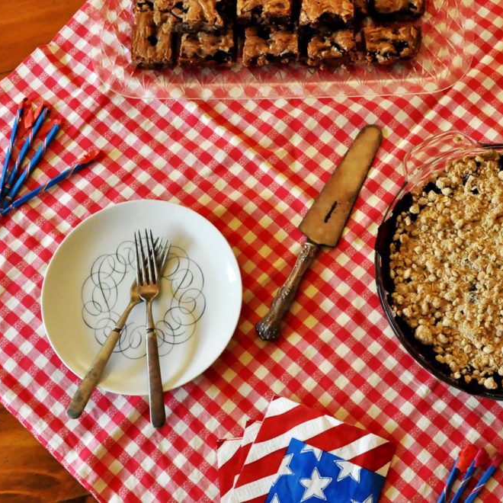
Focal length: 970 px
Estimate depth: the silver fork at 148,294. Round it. roughly 88 cm
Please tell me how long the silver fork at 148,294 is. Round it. roughly 18 cm
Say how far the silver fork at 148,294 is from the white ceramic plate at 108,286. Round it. roughly 4 cm
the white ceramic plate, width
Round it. roughly 19 cm
